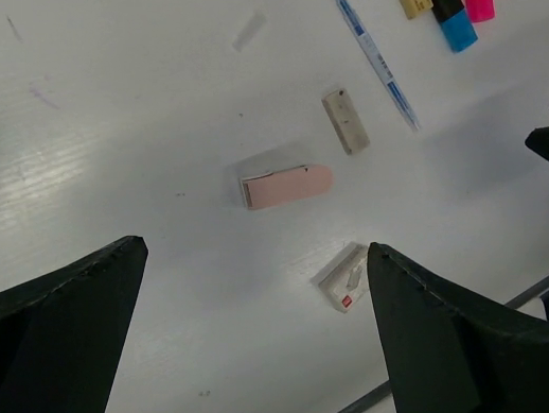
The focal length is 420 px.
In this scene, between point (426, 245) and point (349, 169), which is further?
point (426, 245)

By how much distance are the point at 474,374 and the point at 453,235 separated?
0.37 m

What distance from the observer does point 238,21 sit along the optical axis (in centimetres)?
31.7

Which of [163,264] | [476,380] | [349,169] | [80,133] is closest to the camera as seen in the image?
[476,380]

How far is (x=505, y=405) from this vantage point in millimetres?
64

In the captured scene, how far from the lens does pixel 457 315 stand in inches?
3.19

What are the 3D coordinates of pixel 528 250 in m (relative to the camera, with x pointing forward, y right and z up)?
(0.457, 0.279, -0.048)

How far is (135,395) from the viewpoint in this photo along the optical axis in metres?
0.31

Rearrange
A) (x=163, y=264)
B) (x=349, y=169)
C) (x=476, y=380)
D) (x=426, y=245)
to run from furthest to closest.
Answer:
(x=426, y=245)
(x=349, y=169)
(x=163, y=264)
(x=476, y=380)

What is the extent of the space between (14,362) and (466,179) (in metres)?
0.42

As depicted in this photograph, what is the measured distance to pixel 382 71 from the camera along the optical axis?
0.36 m

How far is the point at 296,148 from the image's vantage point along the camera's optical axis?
0.34m

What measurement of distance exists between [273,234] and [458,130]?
21.4 cm

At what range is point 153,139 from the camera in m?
0.30

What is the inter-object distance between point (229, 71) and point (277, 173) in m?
0.09

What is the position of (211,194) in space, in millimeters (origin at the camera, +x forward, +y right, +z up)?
(321, -49, 9)

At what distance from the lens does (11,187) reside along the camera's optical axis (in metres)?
0.27

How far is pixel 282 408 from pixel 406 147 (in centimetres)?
25.7

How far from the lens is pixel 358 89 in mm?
361

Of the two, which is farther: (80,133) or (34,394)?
(80,133)

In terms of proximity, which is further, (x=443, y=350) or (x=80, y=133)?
(x=80, y=133)

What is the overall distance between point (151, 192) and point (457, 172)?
0.957 ft

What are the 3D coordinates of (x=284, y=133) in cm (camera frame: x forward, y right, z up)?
(33.8, 0.8, 5.9)
